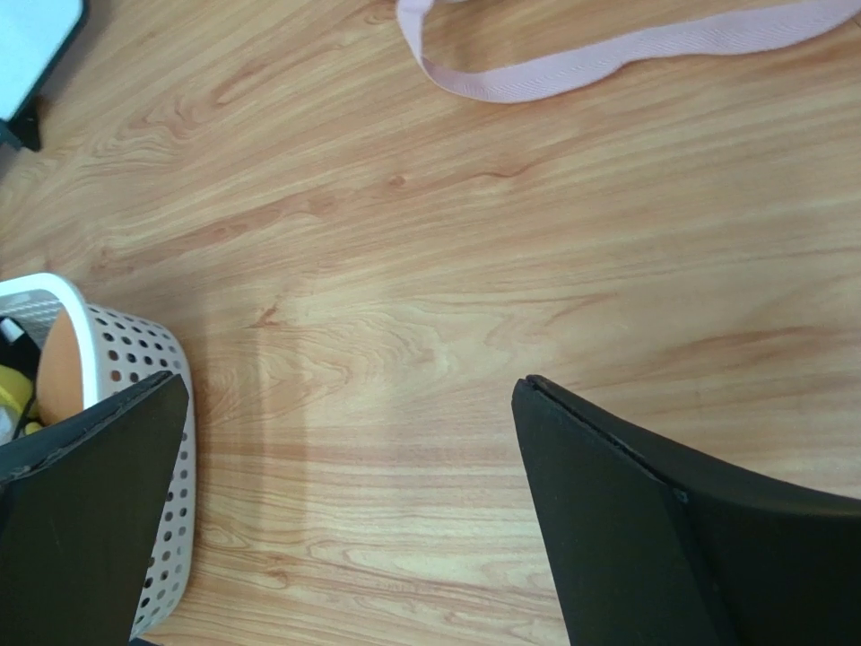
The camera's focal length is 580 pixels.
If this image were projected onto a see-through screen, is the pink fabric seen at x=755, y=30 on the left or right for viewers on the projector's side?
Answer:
Right
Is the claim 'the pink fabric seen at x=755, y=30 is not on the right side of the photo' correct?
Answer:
No
